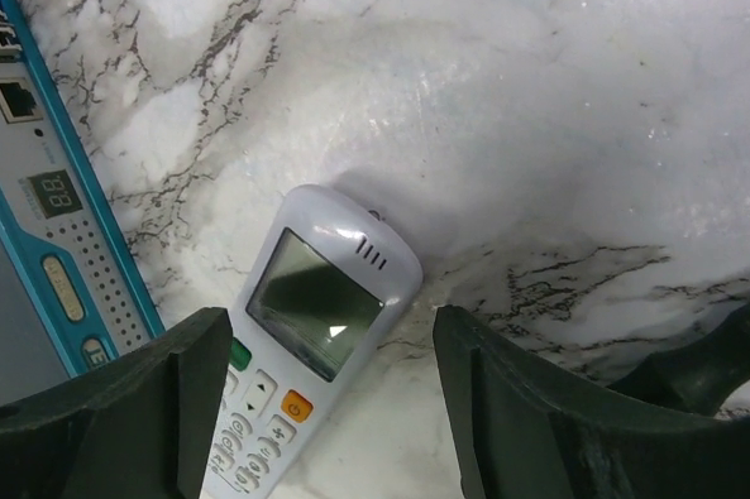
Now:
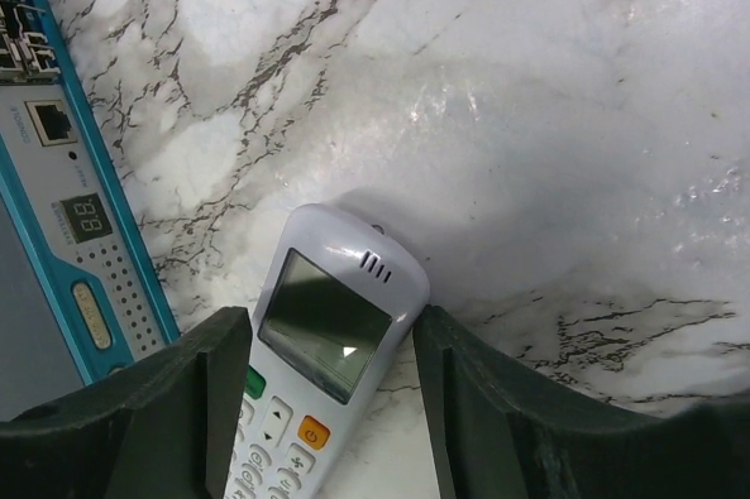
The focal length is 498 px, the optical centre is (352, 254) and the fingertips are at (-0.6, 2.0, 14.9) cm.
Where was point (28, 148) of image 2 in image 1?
out of view
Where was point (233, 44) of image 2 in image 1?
[188, 15]
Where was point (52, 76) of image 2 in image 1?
[14, 53]
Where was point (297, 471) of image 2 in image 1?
[278, 441]
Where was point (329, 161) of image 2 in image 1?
[285, 126]
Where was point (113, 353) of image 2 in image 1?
[86, 324]
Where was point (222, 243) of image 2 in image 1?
[189, 214]
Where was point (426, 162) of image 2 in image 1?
[376, 123]
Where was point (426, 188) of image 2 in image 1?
[378, 149]
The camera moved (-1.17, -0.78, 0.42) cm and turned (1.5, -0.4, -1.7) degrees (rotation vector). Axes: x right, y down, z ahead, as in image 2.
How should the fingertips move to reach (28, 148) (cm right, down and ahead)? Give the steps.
Same point in image 1: out of view, so can't triangulate
Depth ≈ 16.7 cm
Right of the camera = (x − centre x) × depth / focal length = (28 − 352) × 16.7 / 498 = -10.9 cm
Down from the camera = (y − centre y) × depth / focal length = (148 − 254) × 16.7 / 498 = -3.6 cm
From the fingertips = (right, down, depth) − fingertips = (-10.9, -3.6, 16.7) − (-0.6, 2.0, 14.9) = (-10.3, -5.6, 1.8) cm
If I closed now, would that point be between the fingertips? no
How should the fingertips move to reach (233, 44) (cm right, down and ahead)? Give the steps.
Same point in image 1: (188, 15)
Lens distortion: small
Without the rotation = (188, 15) rotated by (-1.5, 0.4, 1.7) degrees = (201, 27)
Disparity in x = 201 − 233 = -32 px
Pixels from centre = 201 − 352 = -151 px
Depth = (focal length × move right − pixels from centre × move ahead) / disparity = (498 × (-1.17) − (-151) × 0.42) / (-32) = (-582.66 − (-63.42)) / (-32) = -519.24 / (-32) = 16.2 cm
Right of the camera = (x − centre x) × depth / focal length = (233 − 352) × 16.2 / 498 = -3.9 cm
Down from the camera = (y − centre y) × depth / focal length = (44 − 254) × 16.2 / 498 = -6.8 cm
From the fingertips = (right, down, depth) − fingertips = (-3.9, -6.8, 16.2) − (-0.6, 2.0, 14.9) = (-3.3, -8.8, 1.3) cm
If I closed now, would that point be between the fingertips? no
